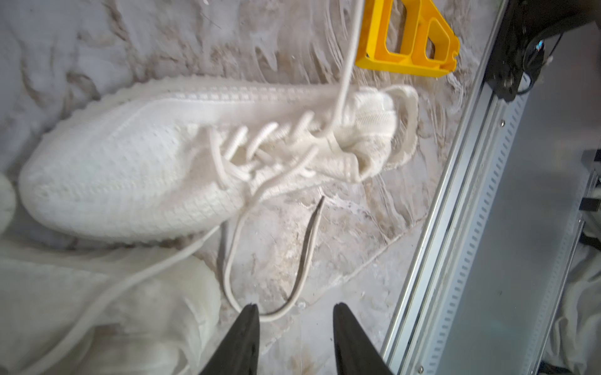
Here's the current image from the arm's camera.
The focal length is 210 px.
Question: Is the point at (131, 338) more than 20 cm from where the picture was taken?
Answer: no

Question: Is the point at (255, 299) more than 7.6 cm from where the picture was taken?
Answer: yes

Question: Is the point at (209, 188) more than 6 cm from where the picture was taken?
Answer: yes

